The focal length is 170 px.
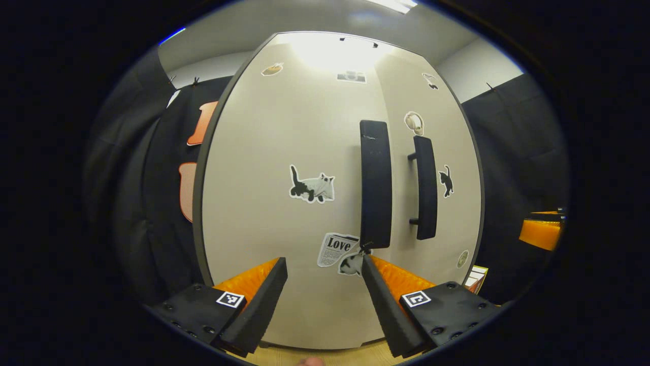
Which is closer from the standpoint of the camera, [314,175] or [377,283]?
[377,283]

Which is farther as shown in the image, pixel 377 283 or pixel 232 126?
pixel 232 126

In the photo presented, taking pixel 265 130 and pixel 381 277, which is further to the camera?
pixel 265 130

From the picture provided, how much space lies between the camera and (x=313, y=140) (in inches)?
9.25

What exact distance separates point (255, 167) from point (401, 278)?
232 mm

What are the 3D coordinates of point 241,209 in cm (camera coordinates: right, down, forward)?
(-11.8, 4.0, 21.2)

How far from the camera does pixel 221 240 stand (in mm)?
201

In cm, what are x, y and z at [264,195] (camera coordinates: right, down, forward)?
(-8.2, 1.7, 21.7)

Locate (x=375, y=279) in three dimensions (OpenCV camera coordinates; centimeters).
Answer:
(3.9, 8.1, 10.0)

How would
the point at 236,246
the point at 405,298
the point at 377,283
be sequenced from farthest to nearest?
the point at 236,246 → the point at 377,283 → the point at 405,298

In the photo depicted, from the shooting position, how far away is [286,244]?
0.207m

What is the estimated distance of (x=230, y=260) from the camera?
0.196 m

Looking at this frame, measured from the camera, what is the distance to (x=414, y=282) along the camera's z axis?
0.084m

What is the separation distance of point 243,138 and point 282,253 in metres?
0.209

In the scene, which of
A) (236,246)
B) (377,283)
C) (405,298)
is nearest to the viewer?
(405,298)

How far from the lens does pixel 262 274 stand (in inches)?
4.22

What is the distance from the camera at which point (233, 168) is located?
222 millimetres

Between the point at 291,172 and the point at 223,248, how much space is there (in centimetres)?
17.3

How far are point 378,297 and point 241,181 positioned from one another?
230 millimetres

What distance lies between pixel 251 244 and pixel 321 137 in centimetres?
20.7

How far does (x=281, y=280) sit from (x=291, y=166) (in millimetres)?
166

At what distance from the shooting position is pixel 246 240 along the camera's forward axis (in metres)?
0.204

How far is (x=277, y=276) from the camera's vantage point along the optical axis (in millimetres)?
117
